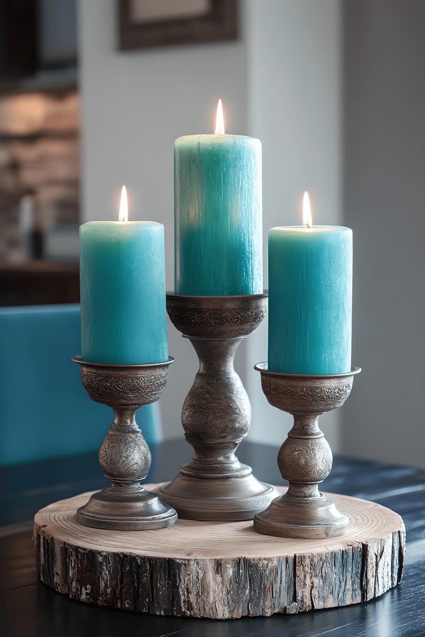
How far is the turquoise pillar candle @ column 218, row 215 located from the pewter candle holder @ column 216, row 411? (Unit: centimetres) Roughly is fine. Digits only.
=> 18
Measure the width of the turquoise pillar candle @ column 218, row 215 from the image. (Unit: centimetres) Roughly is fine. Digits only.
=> 7
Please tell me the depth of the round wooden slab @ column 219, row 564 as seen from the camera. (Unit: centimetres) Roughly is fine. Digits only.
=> 105
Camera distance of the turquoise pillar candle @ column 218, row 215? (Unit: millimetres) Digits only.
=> 1161
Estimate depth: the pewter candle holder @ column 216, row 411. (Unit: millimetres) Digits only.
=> 1198
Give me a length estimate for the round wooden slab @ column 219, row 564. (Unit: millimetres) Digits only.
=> 294
